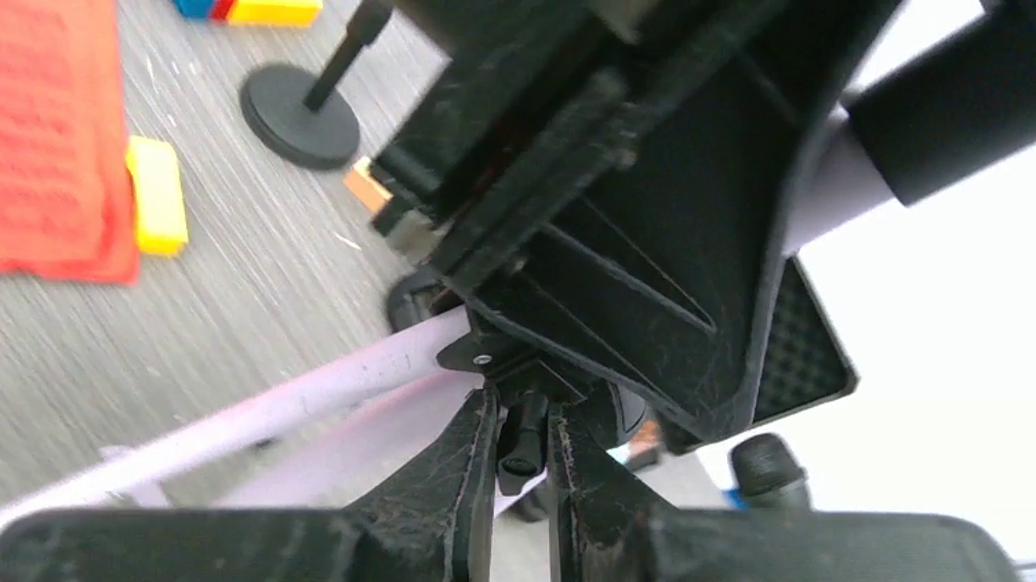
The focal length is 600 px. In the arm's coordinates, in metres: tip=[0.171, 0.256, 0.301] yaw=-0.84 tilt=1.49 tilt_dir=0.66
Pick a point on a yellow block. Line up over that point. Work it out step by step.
Yellow block: pixel (152, 159)
Where the gripper would land: (519, 400)
Error right in the picture ~ -0.100 m
Error up in the picture ~ 0.242 m
Picture right, in the arm's axes = (cos(yaw), sin(yaw)) = (cos(-0.84), sin(-0.84)) = (0.667, -0.745)
Picture up, in the arm's axes = (-sin(yaw), cos(yaw)) = (0.745, 0.667)
Move = error right * picture right + error up * picture up = -0.100 * (0.667, -0.745) + 0.242 * (0.745, 0.667) = (0.114, 0.236) m
New position = tip + move = (0.171, 0.256) + (0.114, 0.236) = (0.285, 0.492) m
Distance to move = sqrt(0.114**2 + 0.236**2) = 0.262 m
Lined up before moving (within 0.02 m)? 0.262 >= 0.02, so no
